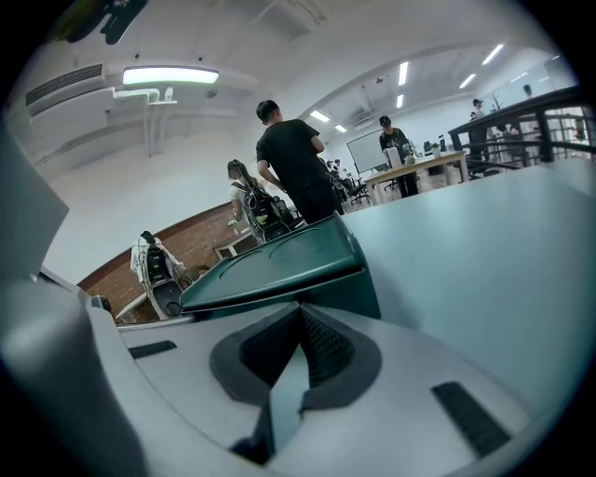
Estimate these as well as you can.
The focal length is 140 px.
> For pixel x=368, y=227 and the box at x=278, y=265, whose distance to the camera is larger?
pixel x=368, y=227
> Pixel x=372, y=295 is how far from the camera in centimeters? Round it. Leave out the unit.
9
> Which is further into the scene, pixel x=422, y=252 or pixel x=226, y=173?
pixel x=226, y=173
